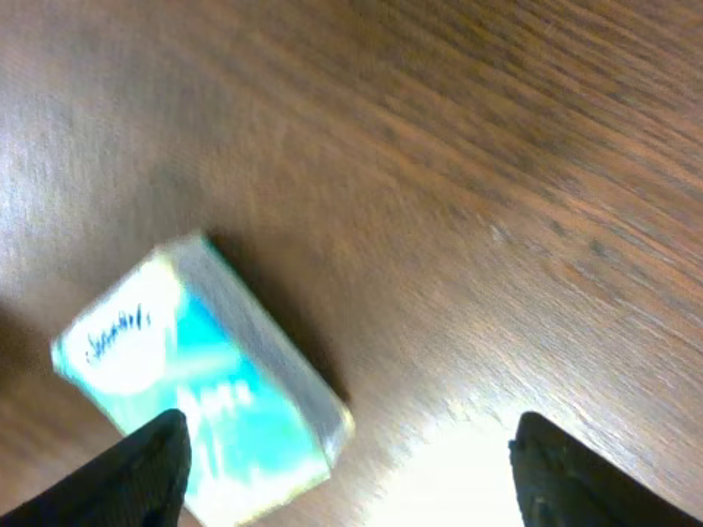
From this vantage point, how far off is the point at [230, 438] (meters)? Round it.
0.13

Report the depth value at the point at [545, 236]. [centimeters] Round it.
12

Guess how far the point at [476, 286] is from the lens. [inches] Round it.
5

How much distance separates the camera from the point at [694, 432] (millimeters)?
131

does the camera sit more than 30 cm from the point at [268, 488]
Nope

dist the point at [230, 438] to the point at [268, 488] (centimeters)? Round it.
2

